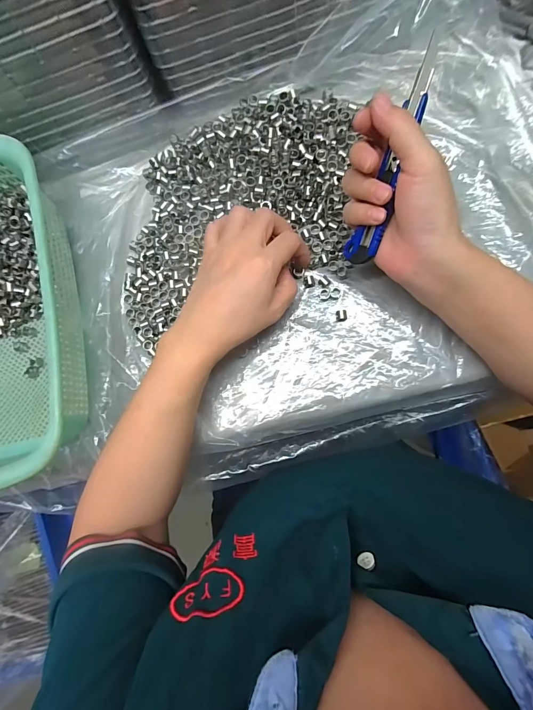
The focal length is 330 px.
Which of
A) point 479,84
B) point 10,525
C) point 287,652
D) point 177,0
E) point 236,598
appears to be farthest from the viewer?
point 10,525

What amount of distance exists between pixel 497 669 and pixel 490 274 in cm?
21.1

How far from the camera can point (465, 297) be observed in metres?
0.24

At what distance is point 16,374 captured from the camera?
33.7 centimetres

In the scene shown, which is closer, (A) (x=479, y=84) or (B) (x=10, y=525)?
(A) (x=479, y=84)

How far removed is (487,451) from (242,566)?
67.6 cm

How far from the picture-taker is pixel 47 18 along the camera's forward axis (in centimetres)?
23.3

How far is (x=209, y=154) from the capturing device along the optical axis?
32.7cm

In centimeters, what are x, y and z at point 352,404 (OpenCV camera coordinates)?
(7.9, 4.5, 30.0)

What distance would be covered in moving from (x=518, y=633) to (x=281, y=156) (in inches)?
14.11

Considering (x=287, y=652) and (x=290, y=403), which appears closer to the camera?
(x=287, y=652)

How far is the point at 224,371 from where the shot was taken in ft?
1.04

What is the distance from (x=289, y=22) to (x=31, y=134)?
0.828ft

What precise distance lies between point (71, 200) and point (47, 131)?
6.0 centimetres

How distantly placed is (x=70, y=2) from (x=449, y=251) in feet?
1.04

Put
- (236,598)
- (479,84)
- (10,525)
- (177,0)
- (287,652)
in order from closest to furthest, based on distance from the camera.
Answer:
(287,652)
(236,598)
(177,0)
(479,84)
(10,525)

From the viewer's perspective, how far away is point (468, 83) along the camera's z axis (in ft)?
0.97

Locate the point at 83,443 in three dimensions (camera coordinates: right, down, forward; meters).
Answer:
(-0.181, 0.088, 0.322)

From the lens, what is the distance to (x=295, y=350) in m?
0.31

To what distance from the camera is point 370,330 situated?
30.7 centimetres

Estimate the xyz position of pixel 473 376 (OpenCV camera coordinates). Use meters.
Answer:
(0.185, 0.019, 0.291)

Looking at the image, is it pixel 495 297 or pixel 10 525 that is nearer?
pixel 495 297

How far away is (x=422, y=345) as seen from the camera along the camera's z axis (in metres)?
0.30
